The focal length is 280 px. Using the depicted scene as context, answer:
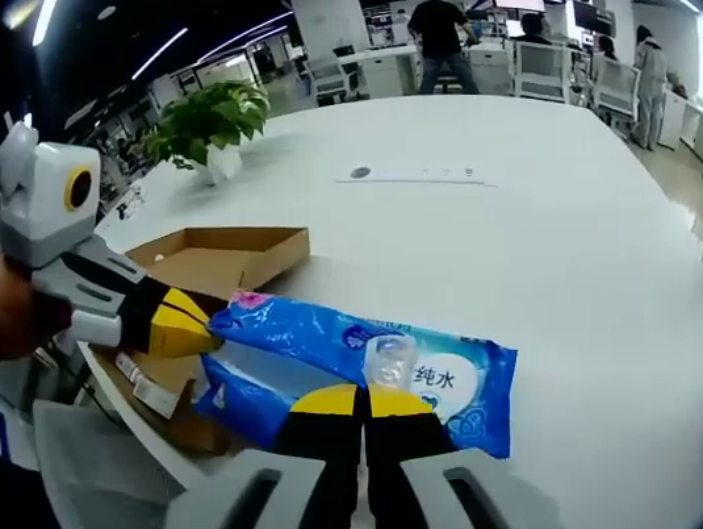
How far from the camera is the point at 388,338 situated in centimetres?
13.0

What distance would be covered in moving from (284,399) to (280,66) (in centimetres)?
604.2

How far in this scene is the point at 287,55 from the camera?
4.267 m

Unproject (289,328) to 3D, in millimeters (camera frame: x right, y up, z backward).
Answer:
(-32, -33, -139)

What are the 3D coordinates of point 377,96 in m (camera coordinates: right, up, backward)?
(0.291, 1.933, -2.768)

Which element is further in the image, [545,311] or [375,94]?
[375,94]

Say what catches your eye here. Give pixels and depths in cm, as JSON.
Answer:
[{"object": "potted plant", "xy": [208, 123], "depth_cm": 57.9}]

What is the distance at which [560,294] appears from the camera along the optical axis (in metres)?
0.252

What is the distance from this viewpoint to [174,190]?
0.874 metres

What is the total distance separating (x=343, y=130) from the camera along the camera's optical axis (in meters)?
0.745

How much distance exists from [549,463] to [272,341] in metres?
0.252

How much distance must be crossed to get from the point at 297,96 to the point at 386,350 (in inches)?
196.92

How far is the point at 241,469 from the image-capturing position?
0.051 metres

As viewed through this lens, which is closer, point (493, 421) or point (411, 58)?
point (493, 421)

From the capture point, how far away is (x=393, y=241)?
380mm

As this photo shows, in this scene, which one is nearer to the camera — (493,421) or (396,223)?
(493,421)

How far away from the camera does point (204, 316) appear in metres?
0.160

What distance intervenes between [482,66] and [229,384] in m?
3.097
